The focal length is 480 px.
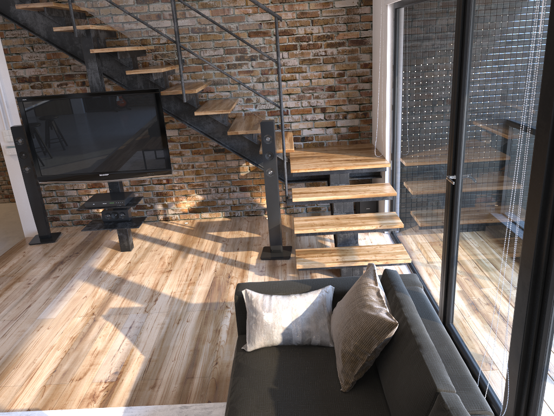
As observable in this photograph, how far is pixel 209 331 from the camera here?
3.25m

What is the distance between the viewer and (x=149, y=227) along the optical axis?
524 centimetres

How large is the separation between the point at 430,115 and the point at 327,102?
188 centimetres

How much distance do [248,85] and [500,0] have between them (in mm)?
2196

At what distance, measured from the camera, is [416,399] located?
170 centimetres

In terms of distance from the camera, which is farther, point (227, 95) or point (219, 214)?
point (219, 214)

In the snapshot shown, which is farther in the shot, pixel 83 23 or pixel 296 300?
pixel 83 23

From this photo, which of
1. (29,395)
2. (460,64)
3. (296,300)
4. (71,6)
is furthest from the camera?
(71,6)

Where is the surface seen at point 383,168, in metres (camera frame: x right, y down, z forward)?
(0.96, -0.42, 4.33)

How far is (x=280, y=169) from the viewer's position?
470cm

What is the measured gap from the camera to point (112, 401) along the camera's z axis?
8.73ft

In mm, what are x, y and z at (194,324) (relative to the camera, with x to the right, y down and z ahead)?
(-575, 761, 3344)

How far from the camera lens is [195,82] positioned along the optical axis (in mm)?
4800

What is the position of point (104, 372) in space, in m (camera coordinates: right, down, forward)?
(-1.05, 0.95, 2.90)

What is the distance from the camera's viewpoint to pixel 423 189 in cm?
345

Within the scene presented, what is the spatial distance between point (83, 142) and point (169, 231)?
1347mm

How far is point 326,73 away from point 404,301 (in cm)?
324

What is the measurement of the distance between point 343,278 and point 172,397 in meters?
1.16

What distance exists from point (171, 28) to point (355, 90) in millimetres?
1977

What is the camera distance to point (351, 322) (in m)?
2.13

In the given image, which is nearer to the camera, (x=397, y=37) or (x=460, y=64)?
(x=460, y=64)

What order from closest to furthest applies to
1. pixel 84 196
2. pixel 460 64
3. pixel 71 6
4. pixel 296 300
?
pixel 296 300
pixel 460 64
pixel 71 6
pixel 84 196

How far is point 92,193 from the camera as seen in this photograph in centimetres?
529
